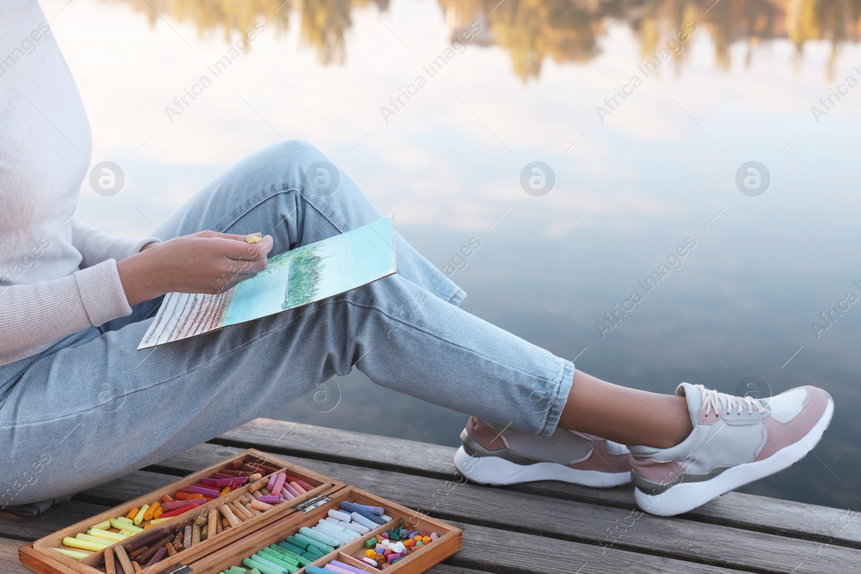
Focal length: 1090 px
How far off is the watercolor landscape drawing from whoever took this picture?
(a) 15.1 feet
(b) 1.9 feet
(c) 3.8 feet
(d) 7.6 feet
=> c
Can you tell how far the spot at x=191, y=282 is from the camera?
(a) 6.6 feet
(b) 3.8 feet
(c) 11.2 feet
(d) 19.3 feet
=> b
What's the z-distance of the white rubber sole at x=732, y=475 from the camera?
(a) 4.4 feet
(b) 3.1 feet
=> a
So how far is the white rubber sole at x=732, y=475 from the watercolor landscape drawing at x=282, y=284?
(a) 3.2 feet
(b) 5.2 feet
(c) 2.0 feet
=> c
